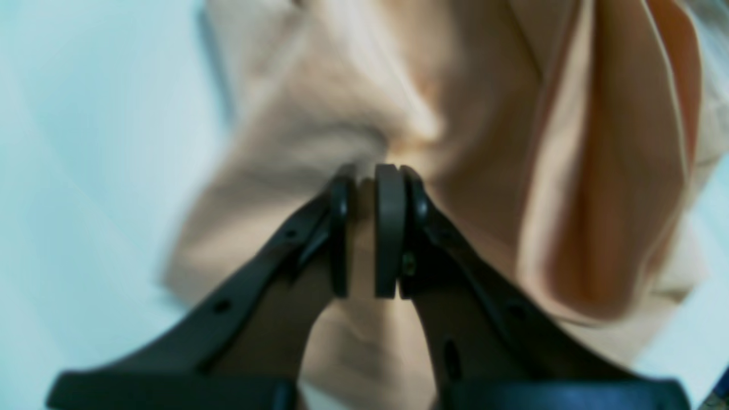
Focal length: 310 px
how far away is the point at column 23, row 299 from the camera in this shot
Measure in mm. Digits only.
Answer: 175
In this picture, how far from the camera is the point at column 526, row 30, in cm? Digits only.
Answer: 12.4
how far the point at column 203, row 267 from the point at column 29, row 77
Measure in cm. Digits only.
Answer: 14.1
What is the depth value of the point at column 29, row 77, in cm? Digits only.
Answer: 16.2
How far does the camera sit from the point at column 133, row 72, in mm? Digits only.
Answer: 155
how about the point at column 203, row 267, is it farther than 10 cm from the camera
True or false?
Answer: True.
